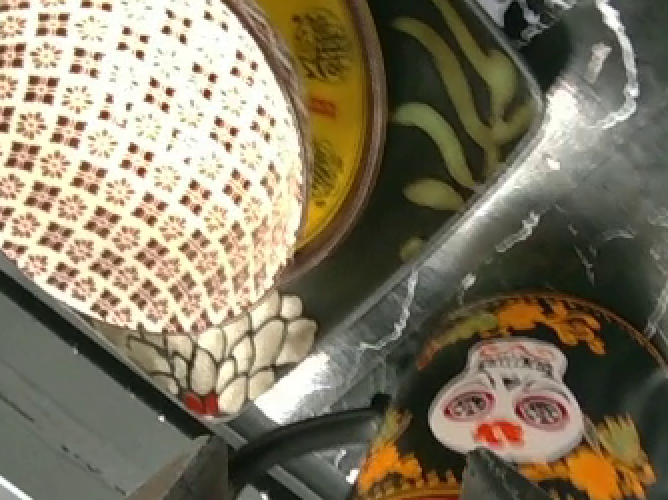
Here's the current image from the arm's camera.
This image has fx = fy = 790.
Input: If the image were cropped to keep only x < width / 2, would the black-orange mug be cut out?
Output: yes
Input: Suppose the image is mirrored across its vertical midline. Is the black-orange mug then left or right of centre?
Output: left
